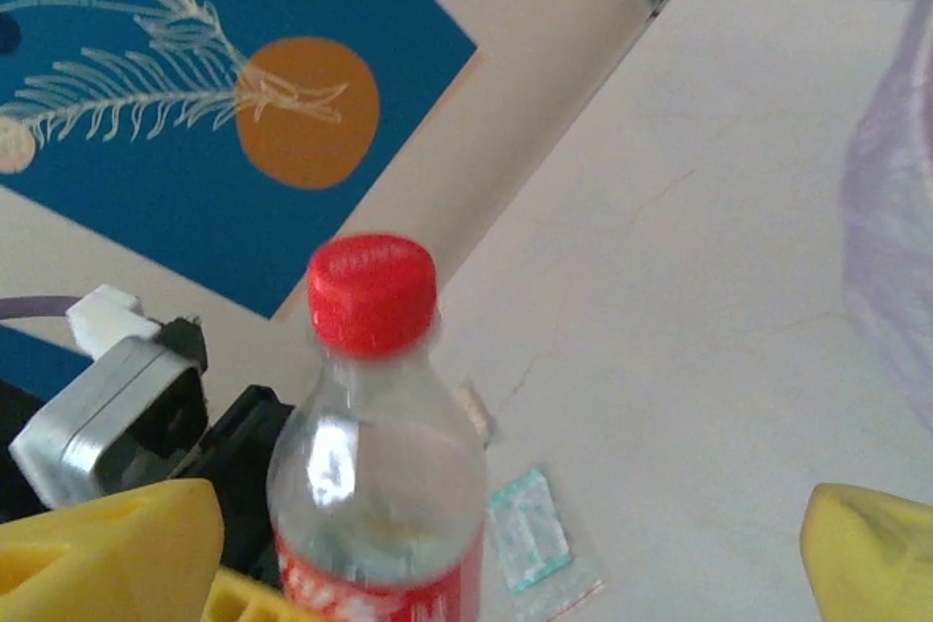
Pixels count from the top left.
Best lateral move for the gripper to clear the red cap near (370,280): right.
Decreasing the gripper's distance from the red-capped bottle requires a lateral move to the left.
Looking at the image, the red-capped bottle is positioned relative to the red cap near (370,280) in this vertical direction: down.
